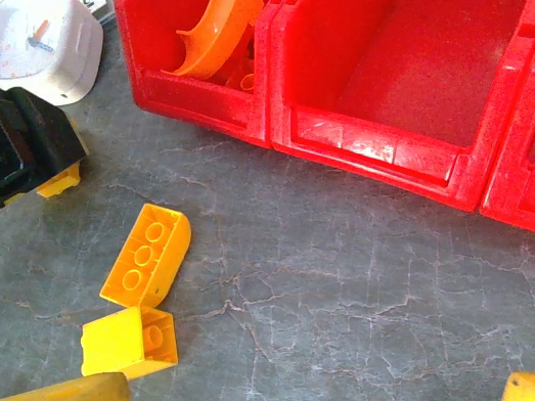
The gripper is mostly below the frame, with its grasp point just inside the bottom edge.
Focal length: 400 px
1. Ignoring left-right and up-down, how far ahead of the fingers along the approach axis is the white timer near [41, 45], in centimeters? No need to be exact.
30 cm
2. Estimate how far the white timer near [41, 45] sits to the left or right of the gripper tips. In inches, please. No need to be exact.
9 in to the left
